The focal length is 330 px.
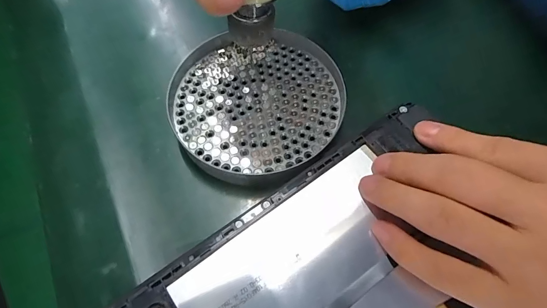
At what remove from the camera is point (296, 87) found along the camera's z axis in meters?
0.23

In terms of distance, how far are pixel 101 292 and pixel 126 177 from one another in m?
0.07

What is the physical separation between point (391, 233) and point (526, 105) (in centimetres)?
19.1

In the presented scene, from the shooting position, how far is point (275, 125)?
0.21 meters

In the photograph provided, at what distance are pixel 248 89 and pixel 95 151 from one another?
0.11 m

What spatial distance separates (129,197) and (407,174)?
159 millimetres

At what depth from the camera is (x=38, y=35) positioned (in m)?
0.26

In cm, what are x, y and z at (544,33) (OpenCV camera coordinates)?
(21.2, -9.5, 25.9)

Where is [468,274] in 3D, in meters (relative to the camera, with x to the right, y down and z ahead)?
(0.082, 0.051, 0.139)

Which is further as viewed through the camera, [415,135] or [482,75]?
[482,75]

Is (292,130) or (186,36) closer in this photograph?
(292,130)

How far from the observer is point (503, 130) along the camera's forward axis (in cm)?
26.2

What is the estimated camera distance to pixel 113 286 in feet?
0.59

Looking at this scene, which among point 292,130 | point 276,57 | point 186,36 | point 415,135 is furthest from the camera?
point 186,36

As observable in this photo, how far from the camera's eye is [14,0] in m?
0.27

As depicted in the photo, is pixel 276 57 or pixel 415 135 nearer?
pixel 415 135

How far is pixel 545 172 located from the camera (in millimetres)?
144

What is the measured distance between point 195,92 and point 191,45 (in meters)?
0.06

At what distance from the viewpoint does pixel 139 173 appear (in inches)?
8.20

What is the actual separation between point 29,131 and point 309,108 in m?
0.19

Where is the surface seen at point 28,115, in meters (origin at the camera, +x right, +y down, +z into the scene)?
(-0.169, -0.027, 0.228)

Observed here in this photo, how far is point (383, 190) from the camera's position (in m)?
0.17

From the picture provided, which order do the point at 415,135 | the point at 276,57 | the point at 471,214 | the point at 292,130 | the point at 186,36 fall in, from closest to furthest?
1. the point at 471,214
2. the point at 415,135
3. the point at 292,130
4. the point at 276,57
5. the point at 186,36
